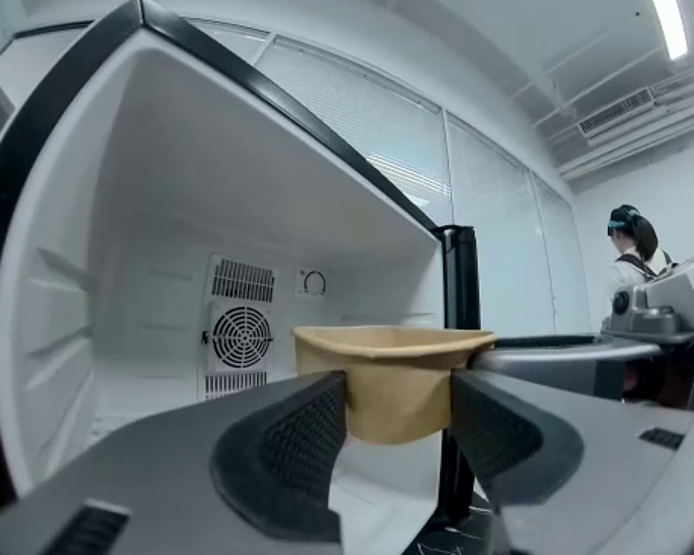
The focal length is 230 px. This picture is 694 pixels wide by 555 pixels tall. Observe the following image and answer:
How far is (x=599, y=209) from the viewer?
159.2 centimetres

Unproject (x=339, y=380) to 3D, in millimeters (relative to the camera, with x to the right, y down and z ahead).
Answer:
(-4, 44, 94)

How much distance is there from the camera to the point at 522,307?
113.8 cm

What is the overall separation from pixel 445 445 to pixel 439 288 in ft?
0.77

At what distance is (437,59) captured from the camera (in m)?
1.27

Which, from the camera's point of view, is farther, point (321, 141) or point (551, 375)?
point (321, 141)

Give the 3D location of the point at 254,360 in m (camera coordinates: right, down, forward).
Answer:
(-0.128, 0.114, 0.306)

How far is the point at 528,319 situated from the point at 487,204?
78.7 cm

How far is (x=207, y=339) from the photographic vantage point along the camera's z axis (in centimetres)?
27.0

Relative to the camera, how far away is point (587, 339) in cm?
10.5

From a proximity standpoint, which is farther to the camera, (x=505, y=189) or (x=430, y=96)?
(x=505, y=189)

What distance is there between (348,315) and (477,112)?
1902 mm

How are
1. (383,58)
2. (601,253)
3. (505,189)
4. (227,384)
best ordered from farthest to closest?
1. (601,253)
2. (505,189)
3. (383,58)
4. (227,384)

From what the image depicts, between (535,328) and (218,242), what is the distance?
1.69 metres

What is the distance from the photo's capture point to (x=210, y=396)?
0.874 ft

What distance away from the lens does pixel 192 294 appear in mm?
266

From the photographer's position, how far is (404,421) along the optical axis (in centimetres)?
9.1

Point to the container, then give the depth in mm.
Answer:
(393, 384), 90 mm
